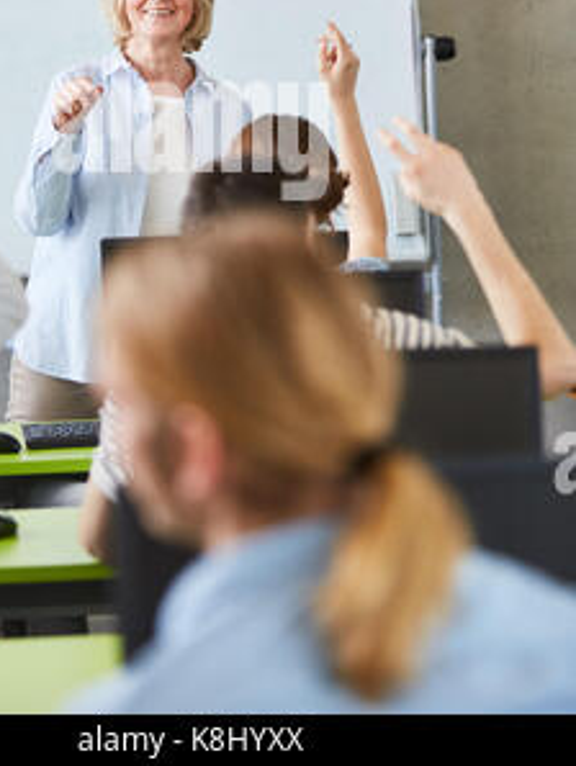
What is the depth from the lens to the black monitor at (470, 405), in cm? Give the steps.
Edges: (400, 405), (542, 405)
Real size across the line of sight ~ 18.1 cm
Size in pixels = 542 - 400 = 142 px
Focal length ~ 2960 px
Depth = focal length * real size / size in pixels = 2960 * 18.1 / 142 = 377.3 cm
